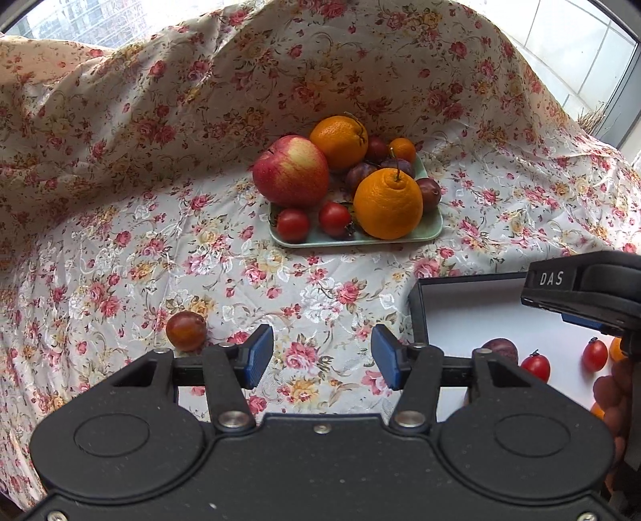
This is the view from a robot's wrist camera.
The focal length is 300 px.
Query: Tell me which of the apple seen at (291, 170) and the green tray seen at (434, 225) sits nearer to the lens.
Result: The apple.
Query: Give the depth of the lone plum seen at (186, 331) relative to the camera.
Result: 23.3 centimetres.
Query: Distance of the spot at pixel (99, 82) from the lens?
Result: 24.9 centimetres.
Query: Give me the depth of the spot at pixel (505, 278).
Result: 24.4 centimetres.
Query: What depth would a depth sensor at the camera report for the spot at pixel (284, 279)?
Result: 28.7 centimetres.
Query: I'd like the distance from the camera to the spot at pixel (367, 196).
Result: 26.8 centimetres.
